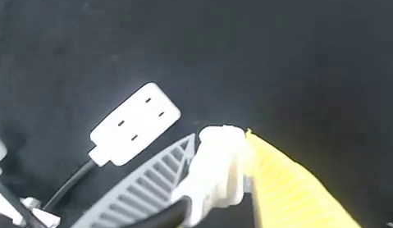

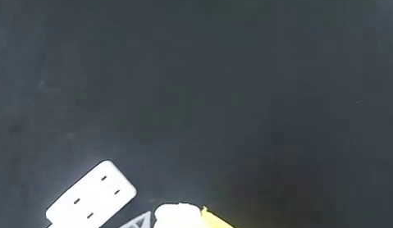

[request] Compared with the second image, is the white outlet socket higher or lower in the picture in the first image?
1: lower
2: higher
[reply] 2: higher
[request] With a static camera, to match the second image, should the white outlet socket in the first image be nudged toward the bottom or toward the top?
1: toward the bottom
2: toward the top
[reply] 1: toward the bottom
